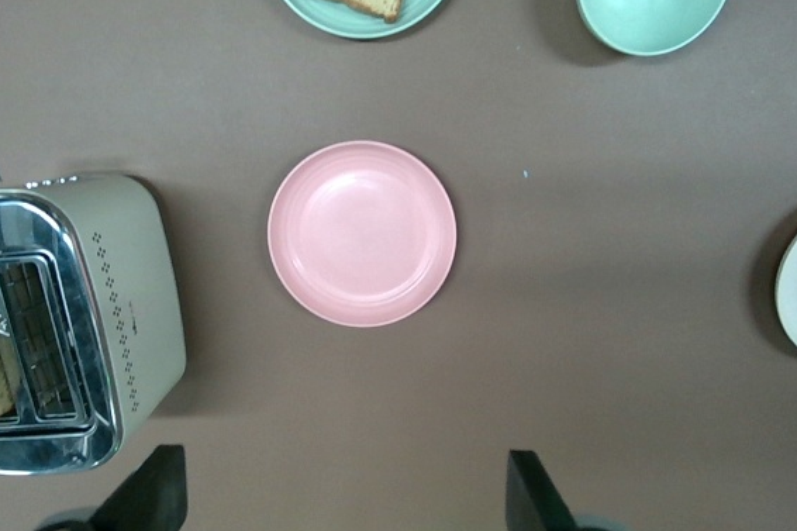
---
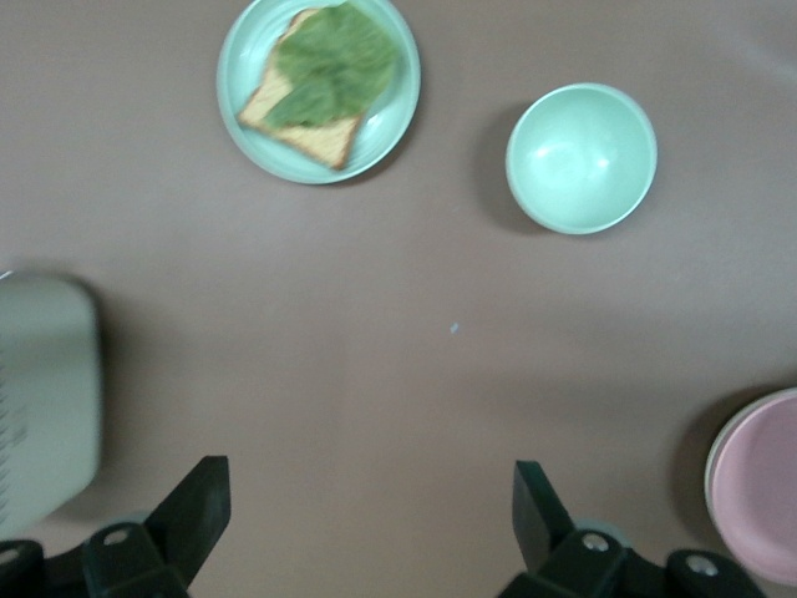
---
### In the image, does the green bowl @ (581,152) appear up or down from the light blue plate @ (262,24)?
Down.

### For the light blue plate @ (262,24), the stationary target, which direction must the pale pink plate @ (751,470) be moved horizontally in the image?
Left.

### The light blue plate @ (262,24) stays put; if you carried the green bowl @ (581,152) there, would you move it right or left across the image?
Left.

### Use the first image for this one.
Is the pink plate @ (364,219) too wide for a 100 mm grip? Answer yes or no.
Yes.

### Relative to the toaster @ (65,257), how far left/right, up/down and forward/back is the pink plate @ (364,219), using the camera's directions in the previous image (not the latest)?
233 mm right / 46 mm up / 158 mm forward.

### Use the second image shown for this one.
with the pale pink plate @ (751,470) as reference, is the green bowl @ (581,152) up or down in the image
Up.

